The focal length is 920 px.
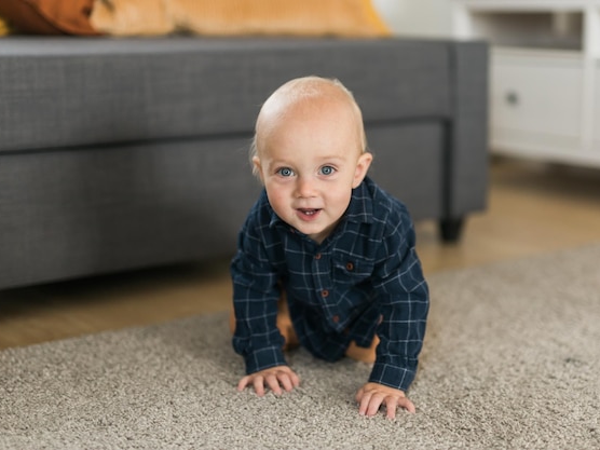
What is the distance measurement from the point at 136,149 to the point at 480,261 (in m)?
0.73

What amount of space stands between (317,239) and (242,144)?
0.51 metres

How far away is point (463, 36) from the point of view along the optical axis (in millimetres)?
2683

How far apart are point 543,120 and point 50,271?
1.48 metres

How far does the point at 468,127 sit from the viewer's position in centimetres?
190

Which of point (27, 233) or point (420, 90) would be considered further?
point (420, 90)

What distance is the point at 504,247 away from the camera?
195 cm

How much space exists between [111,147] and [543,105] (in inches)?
53.0

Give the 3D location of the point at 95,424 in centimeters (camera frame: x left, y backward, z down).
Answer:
(23, -105, 23)

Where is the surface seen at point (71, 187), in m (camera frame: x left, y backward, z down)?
(0.37, -1.47, -0.06)

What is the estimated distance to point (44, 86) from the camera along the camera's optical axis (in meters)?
1.42

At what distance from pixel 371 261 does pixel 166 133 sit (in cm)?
54

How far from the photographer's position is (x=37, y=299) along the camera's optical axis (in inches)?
62.6

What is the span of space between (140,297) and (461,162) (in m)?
0.74

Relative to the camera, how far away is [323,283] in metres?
1.17

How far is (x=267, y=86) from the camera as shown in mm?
1635

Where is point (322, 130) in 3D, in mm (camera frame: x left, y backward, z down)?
(-25, -1056, -109)

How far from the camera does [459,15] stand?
8.78 ft

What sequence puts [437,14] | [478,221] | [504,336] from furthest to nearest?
[437,14] → [478,221] → [504,336]

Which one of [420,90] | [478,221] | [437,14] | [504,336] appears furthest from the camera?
[437,14]

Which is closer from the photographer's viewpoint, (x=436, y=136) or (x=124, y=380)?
(x=124, y=380)

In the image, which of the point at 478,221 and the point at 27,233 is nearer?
the point at 27,233

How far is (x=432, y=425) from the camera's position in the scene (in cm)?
104
